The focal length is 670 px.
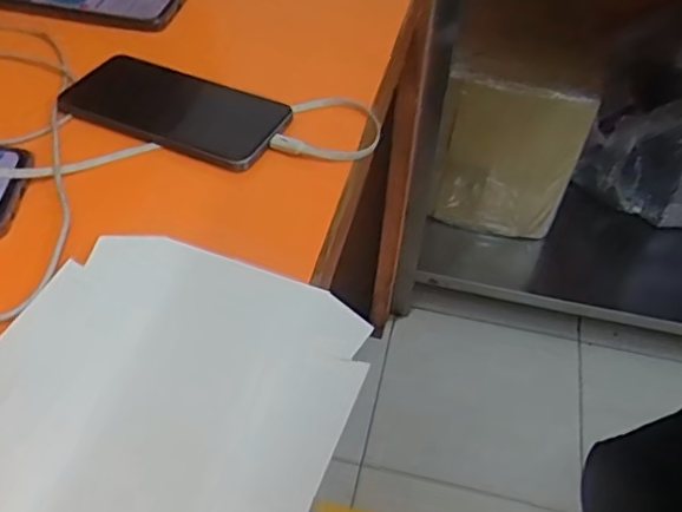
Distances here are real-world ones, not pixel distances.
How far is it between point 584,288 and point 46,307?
1.26 meters

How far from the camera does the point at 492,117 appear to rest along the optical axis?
1.17 m

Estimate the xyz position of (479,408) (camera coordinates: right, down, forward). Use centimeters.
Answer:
(26.1, 28.8, 125.7)

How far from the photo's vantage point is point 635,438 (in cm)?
45.4

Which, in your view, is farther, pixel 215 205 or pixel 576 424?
pixel 576 424

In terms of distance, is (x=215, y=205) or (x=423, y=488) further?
(x=423, y=488)

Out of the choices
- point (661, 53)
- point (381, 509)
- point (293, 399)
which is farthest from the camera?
point (661, 53)

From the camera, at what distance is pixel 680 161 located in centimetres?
123.6

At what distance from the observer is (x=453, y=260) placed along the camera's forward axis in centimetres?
140.2

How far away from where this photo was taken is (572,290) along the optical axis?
4.695 ft

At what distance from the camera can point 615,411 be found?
1231mm

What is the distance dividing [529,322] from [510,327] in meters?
0.04

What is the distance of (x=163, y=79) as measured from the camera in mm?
510

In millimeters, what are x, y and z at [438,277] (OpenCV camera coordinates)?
(193, 43, 1322)

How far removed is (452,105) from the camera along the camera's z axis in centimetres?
116.4

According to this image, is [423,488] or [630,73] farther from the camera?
[630,73]

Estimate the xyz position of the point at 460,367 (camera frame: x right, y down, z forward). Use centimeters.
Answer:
(23.7, 22.1, 131.9)

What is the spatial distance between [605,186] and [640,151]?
0.350ft

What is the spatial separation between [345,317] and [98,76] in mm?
292

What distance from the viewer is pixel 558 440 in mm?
1193

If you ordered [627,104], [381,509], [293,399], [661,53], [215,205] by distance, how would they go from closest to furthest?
1. [293,399]
2. [215,205]
3. [381,509]
4. [661,53]
5. [627,104]

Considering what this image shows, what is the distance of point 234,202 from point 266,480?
0.713ft

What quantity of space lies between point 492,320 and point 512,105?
46.4 centimetres
